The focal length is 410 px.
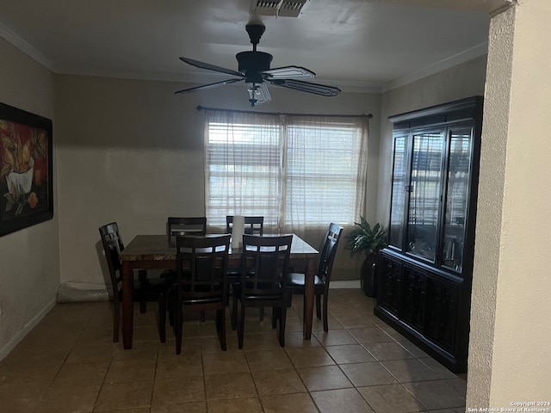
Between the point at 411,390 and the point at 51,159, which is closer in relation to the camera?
the point at 411,390

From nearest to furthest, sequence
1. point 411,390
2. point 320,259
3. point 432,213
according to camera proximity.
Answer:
point 411,390
point 432,213
point 320,259

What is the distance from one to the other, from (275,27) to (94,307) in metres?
3.27

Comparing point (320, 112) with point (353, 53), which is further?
point (320, 112)

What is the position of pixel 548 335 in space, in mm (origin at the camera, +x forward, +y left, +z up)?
(1234, -815, -384)

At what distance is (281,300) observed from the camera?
11.1 ft

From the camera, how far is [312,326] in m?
3.75

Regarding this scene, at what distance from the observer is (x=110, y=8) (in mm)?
2711

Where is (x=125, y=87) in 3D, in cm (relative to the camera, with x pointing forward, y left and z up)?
(449, 163, 129)

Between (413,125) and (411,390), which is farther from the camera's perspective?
(413,125)

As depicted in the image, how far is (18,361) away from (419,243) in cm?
332

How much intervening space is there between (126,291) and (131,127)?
2.03m

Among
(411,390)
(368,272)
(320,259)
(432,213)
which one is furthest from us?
(368,272)

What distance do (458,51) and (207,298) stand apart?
2.93 metres

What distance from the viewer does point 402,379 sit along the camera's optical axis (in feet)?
9.59

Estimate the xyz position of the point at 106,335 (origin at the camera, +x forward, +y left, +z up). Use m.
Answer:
(3.56, 1.46, -1.11)

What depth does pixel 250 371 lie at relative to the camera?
2.99 m

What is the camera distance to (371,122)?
16.7 feet

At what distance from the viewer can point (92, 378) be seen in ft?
9.34

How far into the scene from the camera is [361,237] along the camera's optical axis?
4816mm

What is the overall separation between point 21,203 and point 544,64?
3672 millimetres

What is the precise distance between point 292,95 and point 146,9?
239 centimetres

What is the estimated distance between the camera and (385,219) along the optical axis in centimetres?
496
